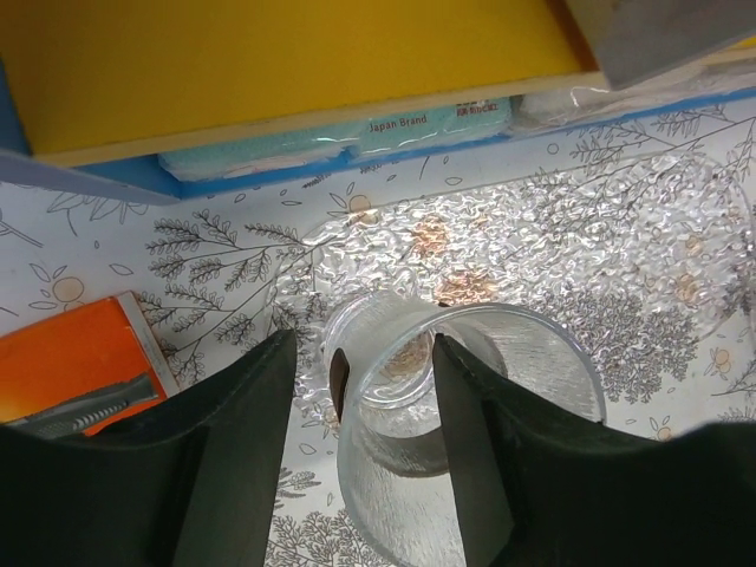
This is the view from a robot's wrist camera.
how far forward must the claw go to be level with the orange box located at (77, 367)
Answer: I'd say 0.014 metres.
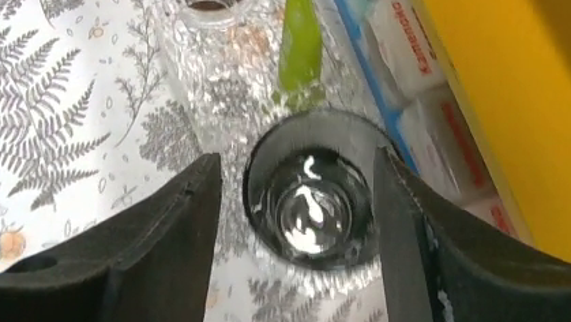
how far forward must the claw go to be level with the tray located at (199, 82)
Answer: I'd say 0.181 metres.
